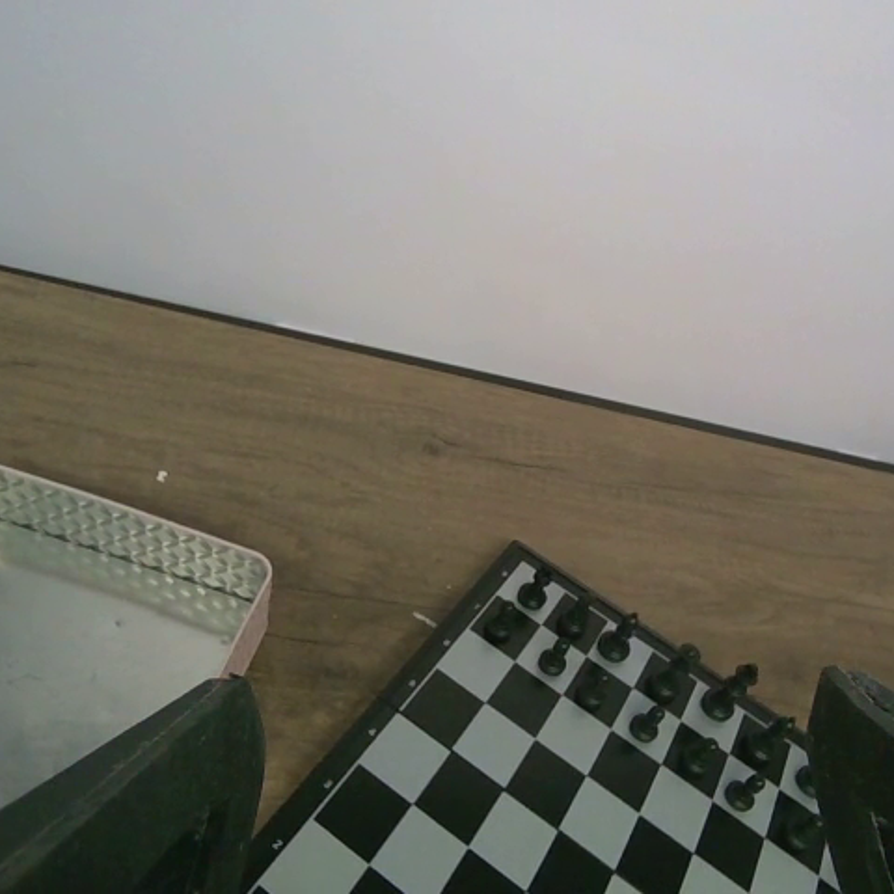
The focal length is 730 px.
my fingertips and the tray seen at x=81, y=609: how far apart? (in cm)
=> The fingertips are 35.4 centimetres from the tray.
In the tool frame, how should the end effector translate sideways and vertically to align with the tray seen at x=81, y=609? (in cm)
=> Shift 22.7 centimetres left and 15.2 centimetres down.
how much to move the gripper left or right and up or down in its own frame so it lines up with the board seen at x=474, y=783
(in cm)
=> Move 2.9 centimetres left and 21.9 centimetres down.
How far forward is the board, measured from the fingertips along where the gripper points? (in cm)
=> Approx. 17.9 centimetres.
